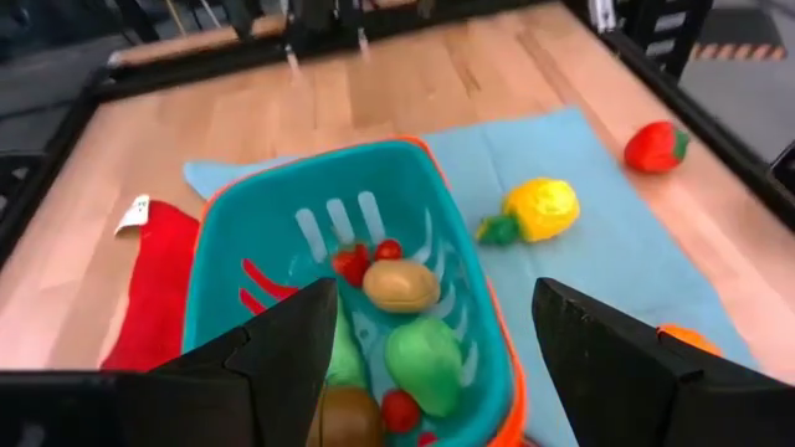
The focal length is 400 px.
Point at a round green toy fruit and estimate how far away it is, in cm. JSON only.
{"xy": [424, 349], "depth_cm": 24.4}
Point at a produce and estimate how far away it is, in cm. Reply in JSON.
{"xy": [401, 284], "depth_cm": 28.5}
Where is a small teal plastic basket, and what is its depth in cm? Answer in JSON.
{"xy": [363, 193], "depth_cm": 33.5}
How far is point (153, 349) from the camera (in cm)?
32.3
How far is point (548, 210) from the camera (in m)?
0.311
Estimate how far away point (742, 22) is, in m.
2.011
